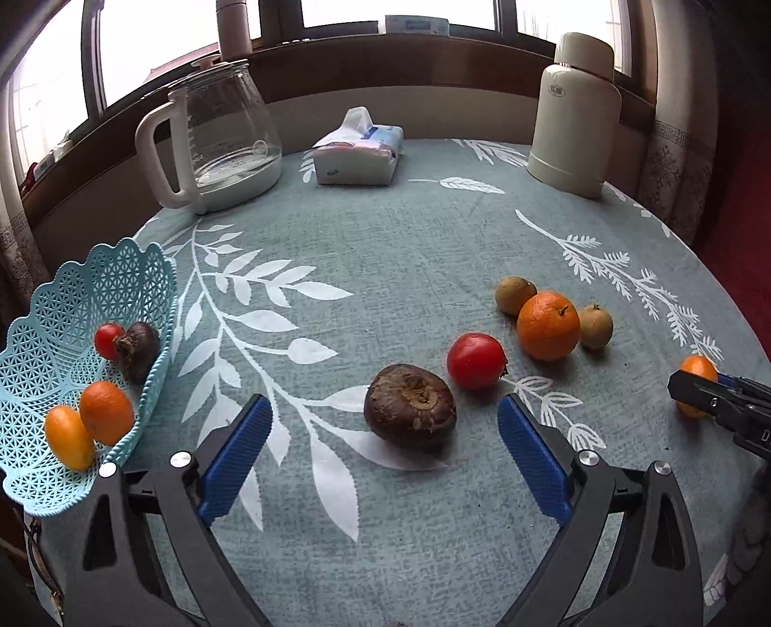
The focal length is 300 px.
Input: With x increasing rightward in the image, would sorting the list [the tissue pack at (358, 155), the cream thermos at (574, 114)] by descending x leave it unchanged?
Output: No
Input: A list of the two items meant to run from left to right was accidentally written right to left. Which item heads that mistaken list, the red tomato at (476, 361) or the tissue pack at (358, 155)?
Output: The red tomato
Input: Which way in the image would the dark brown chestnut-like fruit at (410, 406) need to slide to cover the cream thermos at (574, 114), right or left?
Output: Right
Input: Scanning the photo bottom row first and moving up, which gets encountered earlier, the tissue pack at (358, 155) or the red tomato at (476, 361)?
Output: The red tomato
